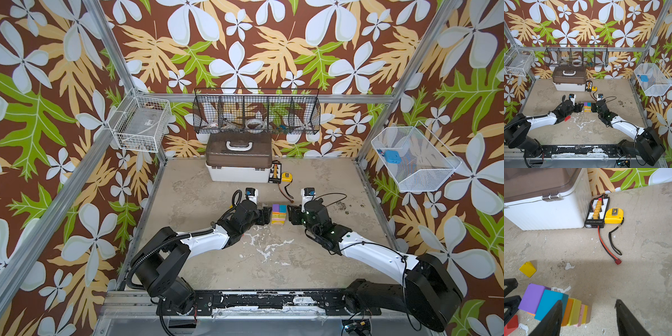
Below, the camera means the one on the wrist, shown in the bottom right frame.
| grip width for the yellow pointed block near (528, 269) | 4.2 cm |
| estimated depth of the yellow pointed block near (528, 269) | 30.2 cm |
